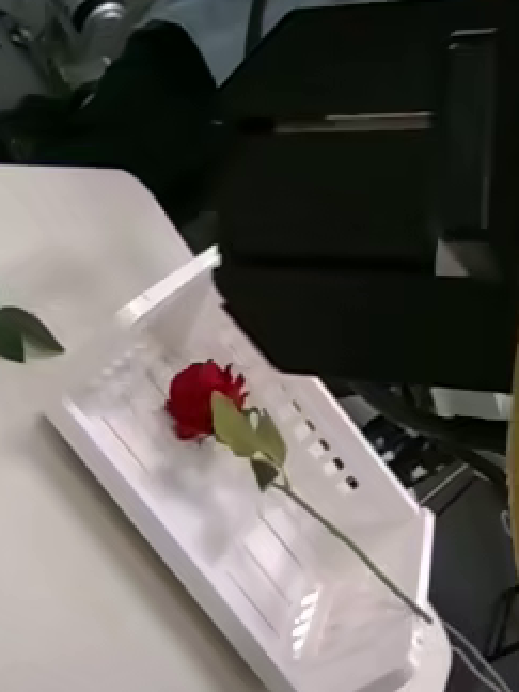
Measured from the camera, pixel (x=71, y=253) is 0.849 meters away.
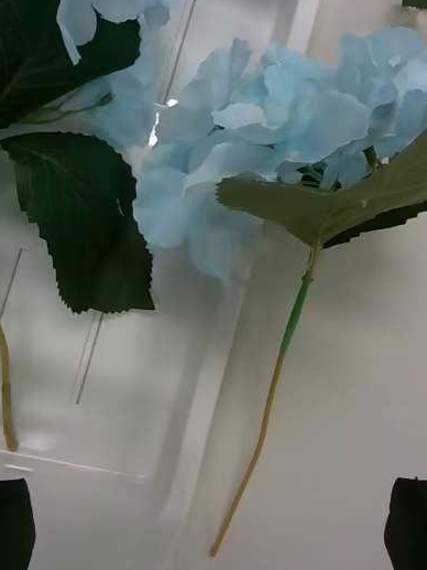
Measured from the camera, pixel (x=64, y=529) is 0.244 meters away.
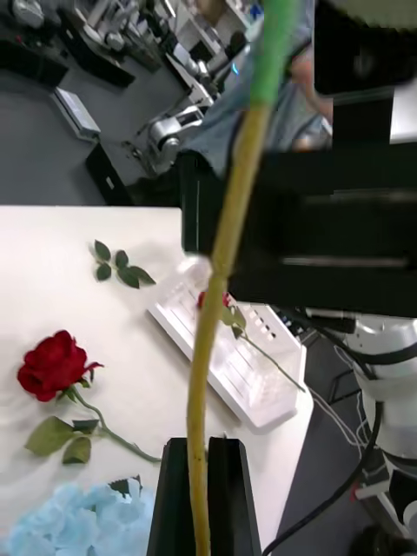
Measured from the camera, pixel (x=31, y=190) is 1.735 meters away.
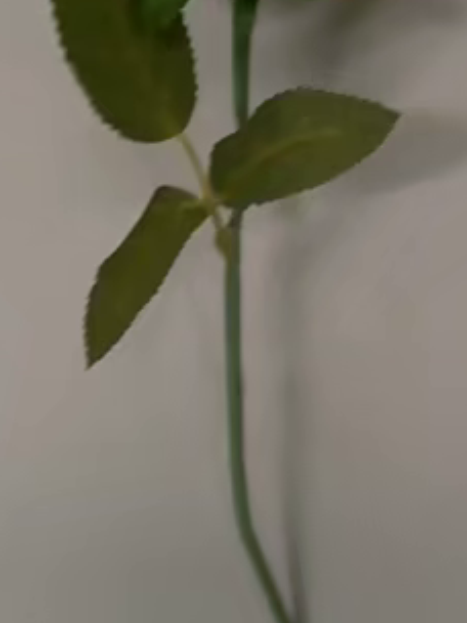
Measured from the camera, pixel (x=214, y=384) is 0.303 meters away.
